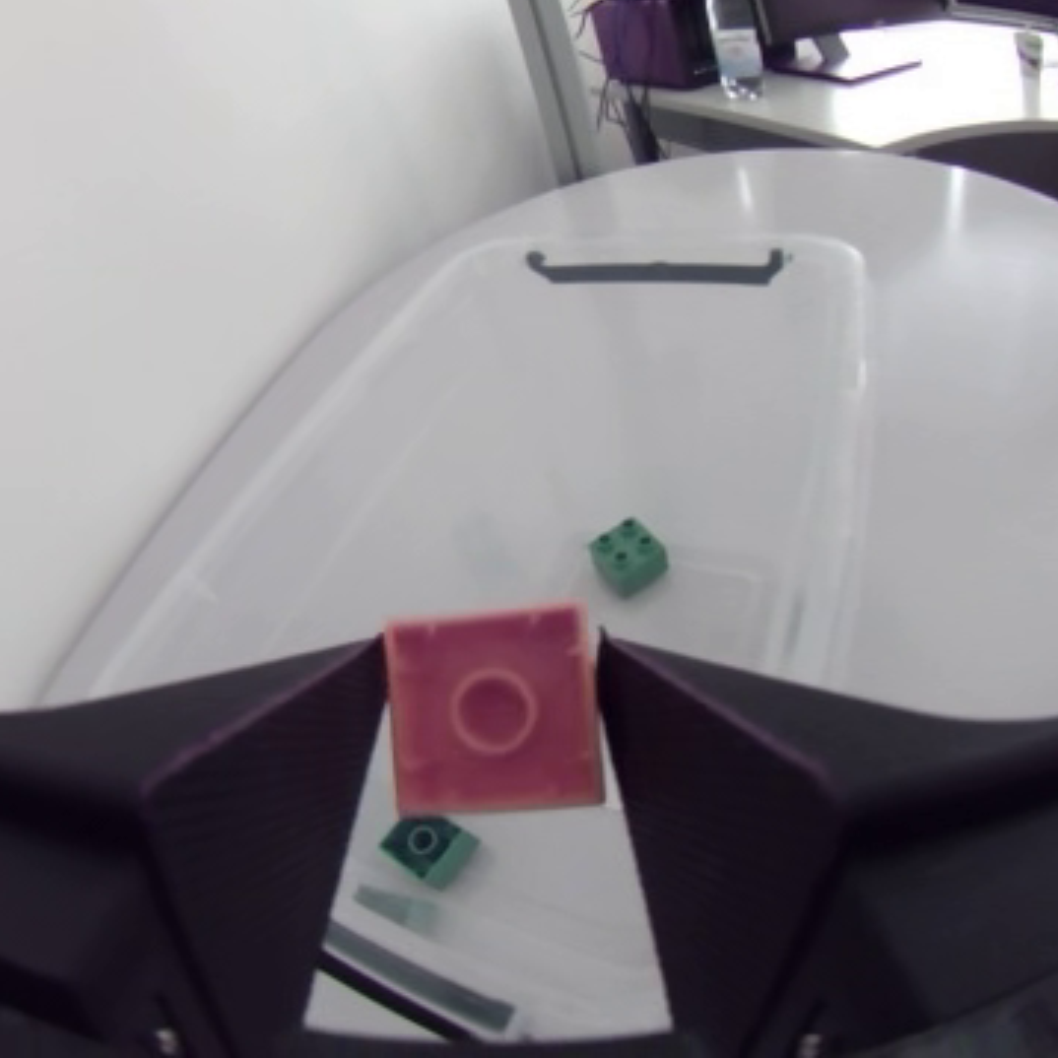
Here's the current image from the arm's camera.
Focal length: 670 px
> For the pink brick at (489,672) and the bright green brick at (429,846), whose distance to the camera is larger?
bright green brick
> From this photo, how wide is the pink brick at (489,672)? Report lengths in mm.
30
